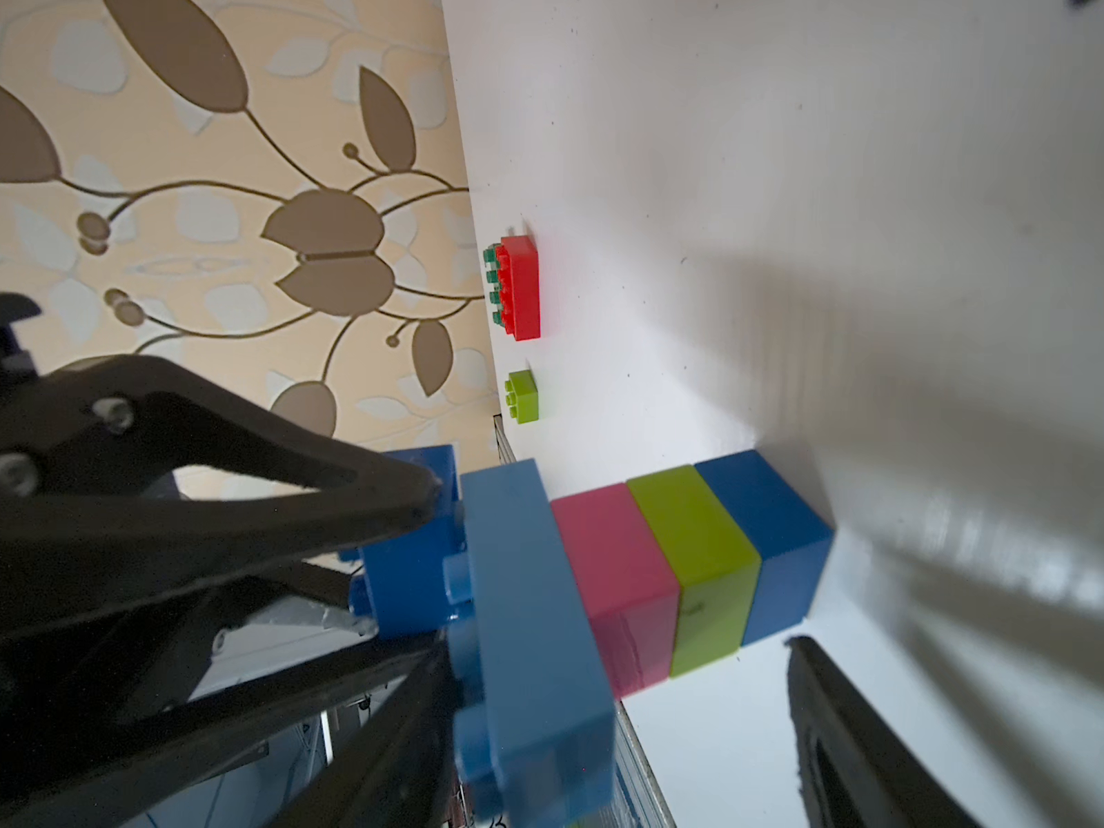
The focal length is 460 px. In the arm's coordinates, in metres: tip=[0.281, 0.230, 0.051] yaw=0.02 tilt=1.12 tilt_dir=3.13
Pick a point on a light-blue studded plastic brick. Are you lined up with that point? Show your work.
Light-blue studded plastic brick: pixel (533, 731)
Where the gripper would land if lowered vertically: (647, 659)
Error right in the picture: about 0.015 m (as if seen from straight overhead; perspective puts the point's pixel left of the landing spot)
Error up in the picture: about 0.019 m (as if seen from straight overhead; perspective puts the point's pixel below the landing spot)
Picture right, in the arm's axes = (cos(yaw), sin(yaw)) = (cos(0.02), sin(0.02)) = (1.000, 0.020)
Picture up, in the arm's axes = (-sin(yaw), cos(yaw)) = (-0.020, 1.000)
Move = error right * picture right + error up * picture up = 0.015 * (1.000, 0.020) + 0.019 * (-0.020, 1.000) = (0.015, 0.019) m
New position = tip + move = (0.281, 0.230) + (0.015, 0.019) = (0.296, 0.249) m
Length of the move = sqrt(0.015^2 + 0.019^2) = 0.024 m
Lined up (within 0.02 m)? 0.024 >= 0.02, so no
